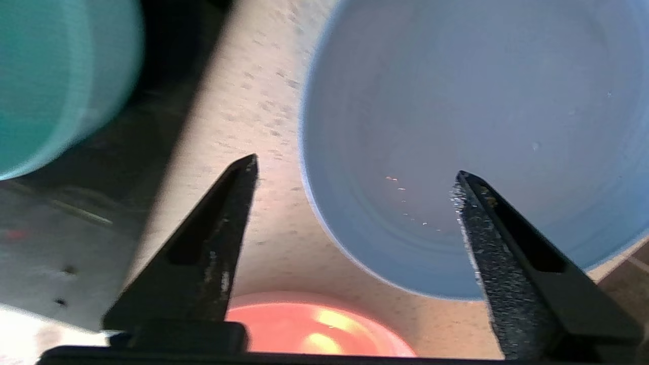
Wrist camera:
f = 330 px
Relative to the camera, the surface at [519, 193] sits at a depth of 19.7 cm.
Of the surface at [65, 220] and the surface at [147, 28], the camera is closer to the surface at [147, 28].
The surface at [60, 247] lies at roughly 20.1 cm from the camera.
The surface at [411, 118] sits 17.4 cm from the camera.
The actual distance between the surface at [411, 118] and the surface at [578, 204] is close to 12.0 cm.
The surface at [147, 28] lies at a distance from the surface at [519, 193] of about 21.8 cm.
Seen from the camera, the surface at [106, 281] lies at a depth of 21.5 cm.
